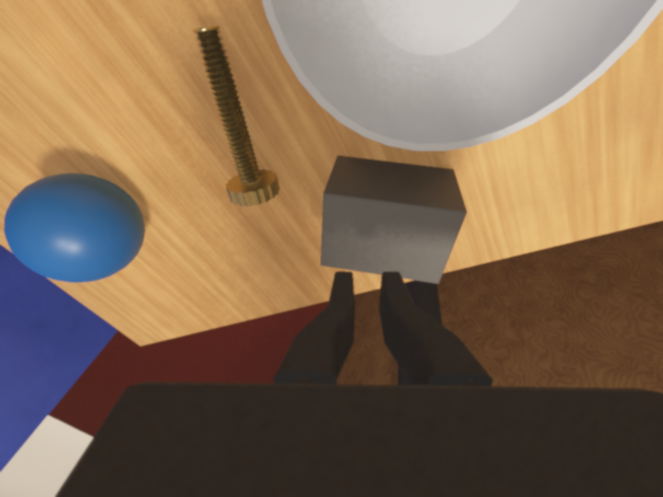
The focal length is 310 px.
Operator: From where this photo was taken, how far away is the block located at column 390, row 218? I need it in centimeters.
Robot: About 13.9 centimeters
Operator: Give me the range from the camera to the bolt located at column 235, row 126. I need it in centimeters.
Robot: About 15.0 centimeters
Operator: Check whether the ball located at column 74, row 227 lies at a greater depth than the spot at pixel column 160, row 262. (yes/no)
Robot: No
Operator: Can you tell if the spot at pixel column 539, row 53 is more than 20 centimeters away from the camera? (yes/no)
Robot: No
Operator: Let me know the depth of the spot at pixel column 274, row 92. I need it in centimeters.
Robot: About 15.5 centimeters
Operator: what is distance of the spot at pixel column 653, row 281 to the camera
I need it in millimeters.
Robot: About 475 millimeters
